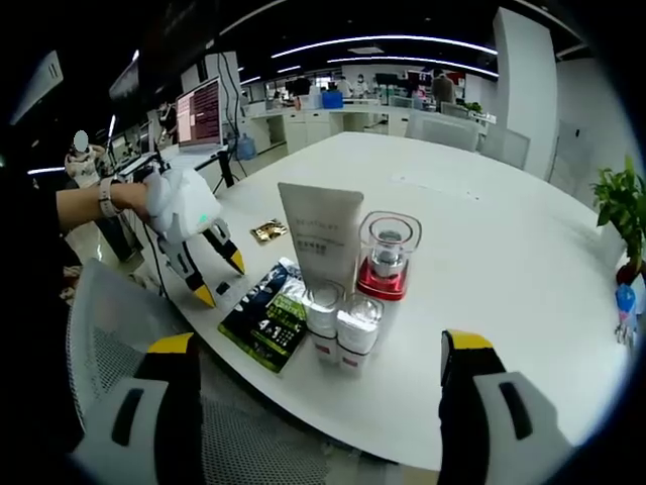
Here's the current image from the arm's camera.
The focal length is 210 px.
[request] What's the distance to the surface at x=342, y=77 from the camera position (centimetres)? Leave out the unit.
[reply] 413.5
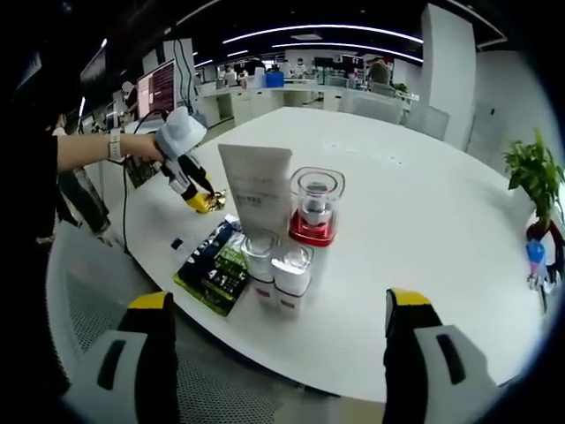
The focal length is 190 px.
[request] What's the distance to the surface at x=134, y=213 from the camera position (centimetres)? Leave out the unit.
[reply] 37.2
